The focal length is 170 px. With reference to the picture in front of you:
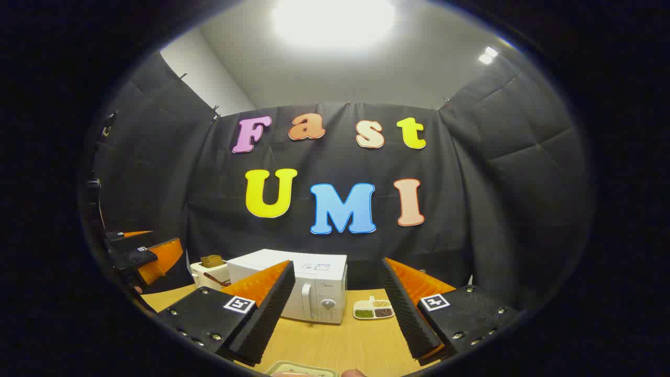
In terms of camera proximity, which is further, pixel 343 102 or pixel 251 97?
pixel 251 97

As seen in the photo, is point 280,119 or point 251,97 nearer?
point 280,119

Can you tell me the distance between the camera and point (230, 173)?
3.060 ft

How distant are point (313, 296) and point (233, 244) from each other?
70.4 centimetres

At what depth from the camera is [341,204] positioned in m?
0.89

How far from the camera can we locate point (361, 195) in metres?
0.89

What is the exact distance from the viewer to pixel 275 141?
38.31 inches

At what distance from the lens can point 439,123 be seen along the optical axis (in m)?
0.87

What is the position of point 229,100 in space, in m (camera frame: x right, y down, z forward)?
(-1.485, -1.456, 1.640)

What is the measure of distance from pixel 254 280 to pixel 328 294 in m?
0.42

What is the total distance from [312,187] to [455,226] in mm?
861

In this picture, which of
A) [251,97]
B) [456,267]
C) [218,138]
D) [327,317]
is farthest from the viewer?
[251,97]

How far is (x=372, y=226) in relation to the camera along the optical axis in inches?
33.69

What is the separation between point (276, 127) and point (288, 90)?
1.52 metres

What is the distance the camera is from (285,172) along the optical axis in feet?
3.04

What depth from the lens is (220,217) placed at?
2.838 feet

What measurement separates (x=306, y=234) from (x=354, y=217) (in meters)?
0.28

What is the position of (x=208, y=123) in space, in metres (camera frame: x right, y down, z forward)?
(-1.081, -0.660, 0.998)

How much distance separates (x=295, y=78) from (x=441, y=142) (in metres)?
2.01

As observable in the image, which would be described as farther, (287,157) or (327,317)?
(287,157)

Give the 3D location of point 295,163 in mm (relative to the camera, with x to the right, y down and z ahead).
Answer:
(-234, -194, 938)

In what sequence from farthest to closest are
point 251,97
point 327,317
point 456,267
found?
1. point 251,97
2. point 456,267
3. point 327,317

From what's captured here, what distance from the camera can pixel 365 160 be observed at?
925 millimetres
